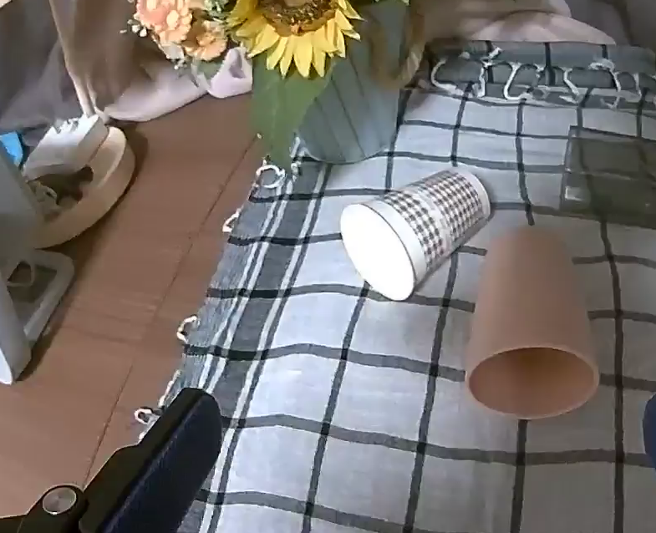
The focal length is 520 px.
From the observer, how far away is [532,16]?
1.552ft

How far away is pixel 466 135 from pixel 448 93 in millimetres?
76

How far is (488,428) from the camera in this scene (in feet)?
0.94

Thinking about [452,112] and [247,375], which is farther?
[452,112]

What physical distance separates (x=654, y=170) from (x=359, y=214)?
0.739 ft

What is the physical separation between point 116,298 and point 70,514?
0.39 meters

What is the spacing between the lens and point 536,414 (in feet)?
0.90

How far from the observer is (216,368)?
0.35m

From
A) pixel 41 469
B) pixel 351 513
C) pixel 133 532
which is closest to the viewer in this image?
pixel 133 532

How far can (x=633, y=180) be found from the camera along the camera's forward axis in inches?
13.06

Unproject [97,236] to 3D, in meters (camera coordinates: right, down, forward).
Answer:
(-0.242, -0.028, 0.497)

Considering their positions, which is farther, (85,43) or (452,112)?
(85,43)

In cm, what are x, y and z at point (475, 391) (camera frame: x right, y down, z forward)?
(8.1, 7.1, 27.4)

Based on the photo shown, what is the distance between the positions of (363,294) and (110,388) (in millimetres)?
214

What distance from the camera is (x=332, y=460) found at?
0.30 m

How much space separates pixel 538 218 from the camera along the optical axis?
380mm

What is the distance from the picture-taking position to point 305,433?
31.1 centimetres

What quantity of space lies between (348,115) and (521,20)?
9.22 inches

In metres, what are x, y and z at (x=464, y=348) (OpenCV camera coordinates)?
(0.087, 0.054, 0.322)

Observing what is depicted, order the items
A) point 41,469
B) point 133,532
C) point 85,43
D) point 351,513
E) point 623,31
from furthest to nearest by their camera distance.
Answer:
point 85,43, point 623,31, point 41,469, point 351,513, point 133,532

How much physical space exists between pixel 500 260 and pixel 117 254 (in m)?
0.35

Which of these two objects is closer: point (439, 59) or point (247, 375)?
point (247, 375)

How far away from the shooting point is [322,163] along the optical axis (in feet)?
1.58
